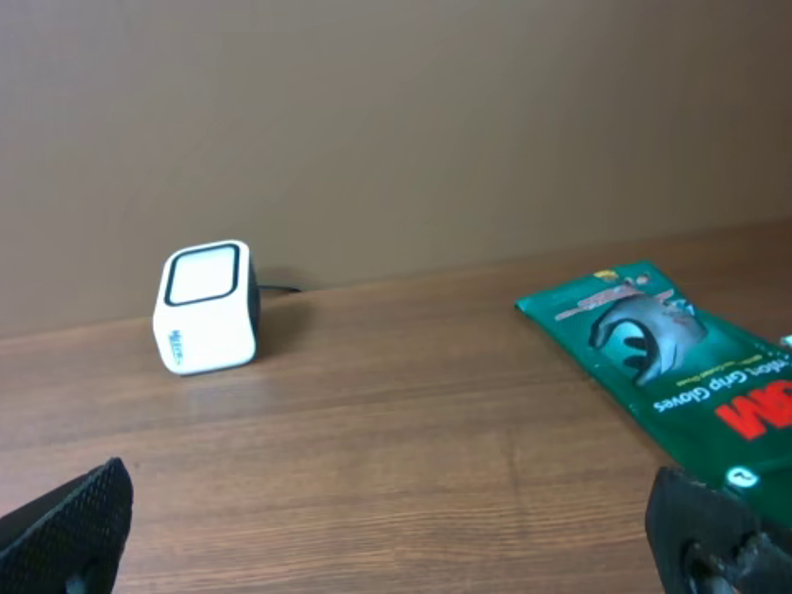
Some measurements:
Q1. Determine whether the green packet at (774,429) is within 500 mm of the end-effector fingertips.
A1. Yes

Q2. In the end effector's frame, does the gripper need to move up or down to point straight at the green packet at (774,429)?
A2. Down

